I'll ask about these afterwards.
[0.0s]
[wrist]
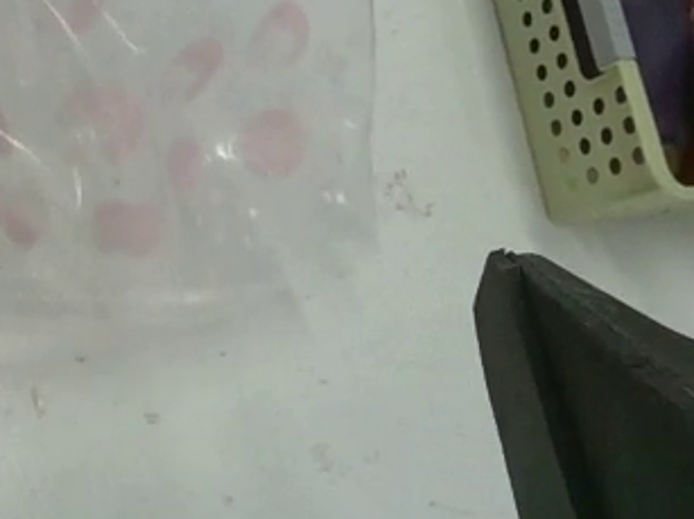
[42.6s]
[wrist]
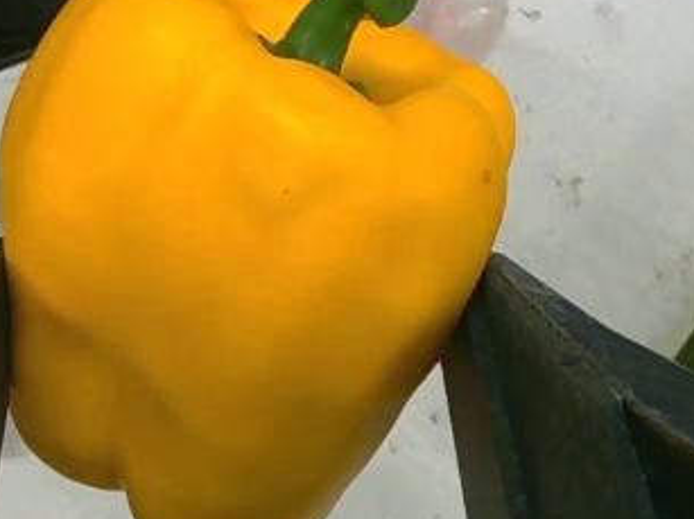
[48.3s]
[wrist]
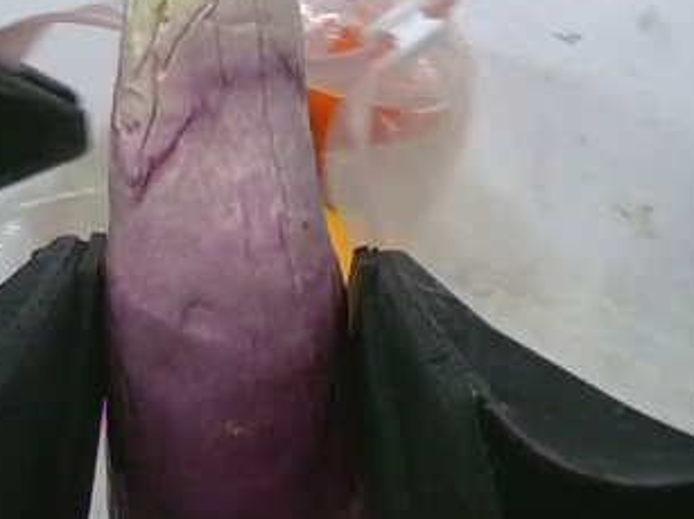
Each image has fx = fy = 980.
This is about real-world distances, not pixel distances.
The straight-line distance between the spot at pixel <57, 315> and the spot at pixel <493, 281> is 35.5 centimeters.
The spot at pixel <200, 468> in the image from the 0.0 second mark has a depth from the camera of 38.5 centimeters.
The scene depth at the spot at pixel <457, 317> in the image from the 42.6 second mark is 13.3 centimeters.
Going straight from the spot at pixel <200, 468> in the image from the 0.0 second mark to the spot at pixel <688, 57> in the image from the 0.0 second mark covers 30.8 centimeters.
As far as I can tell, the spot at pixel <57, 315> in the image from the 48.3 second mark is 11.2 centimeters from the camera.
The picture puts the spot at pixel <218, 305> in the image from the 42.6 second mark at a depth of 12.6 centimeters.
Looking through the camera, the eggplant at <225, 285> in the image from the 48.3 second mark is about 11.6 centimeters away.
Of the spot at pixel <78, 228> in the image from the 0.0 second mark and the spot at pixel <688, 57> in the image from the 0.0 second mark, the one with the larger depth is the spot at pixel <688, 57> in the image from the 0.0 second mark.
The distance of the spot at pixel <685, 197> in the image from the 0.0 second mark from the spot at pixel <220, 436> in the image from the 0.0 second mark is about 22.3 centimeters.
